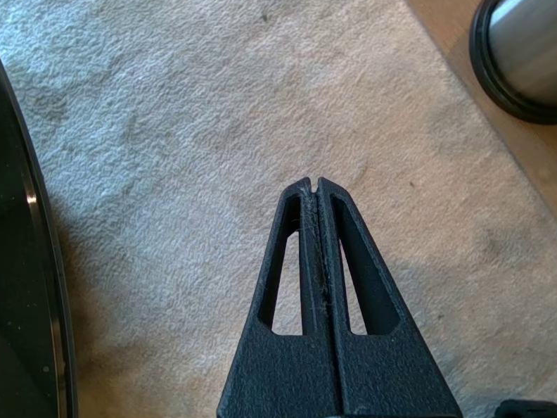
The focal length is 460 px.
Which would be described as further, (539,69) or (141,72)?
(141,72)

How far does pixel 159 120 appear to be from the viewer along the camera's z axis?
0.645 metres

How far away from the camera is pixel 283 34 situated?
2.157 feet

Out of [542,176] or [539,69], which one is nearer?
[539,69]

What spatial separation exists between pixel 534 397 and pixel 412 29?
0.544 metres

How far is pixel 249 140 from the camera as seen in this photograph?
0.646 metres

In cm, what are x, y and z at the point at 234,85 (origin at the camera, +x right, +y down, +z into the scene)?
(-6.3, -17.3, 65.1)

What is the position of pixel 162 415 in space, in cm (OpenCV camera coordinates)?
(-16.0, 28.3, 61.8)

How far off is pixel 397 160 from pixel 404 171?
0.018 m

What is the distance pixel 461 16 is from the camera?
2.195ft

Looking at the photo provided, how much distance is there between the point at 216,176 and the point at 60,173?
0.217 meters

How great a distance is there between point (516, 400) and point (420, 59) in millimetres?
485

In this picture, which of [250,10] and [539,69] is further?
[250,10]

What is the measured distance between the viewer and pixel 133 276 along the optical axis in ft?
2.061

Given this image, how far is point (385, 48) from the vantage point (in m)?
0.659

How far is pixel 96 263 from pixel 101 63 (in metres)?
0.281

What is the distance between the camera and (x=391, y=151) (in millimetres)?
649

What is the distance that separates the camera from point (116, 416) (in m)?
0.617

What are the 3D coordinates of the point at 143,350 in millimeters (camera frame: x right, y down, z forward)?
(-186, 194, 622)

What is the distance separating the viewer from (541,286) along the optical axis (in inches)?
25.22

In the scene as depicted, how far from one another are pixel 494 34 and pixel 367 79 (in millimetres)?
179
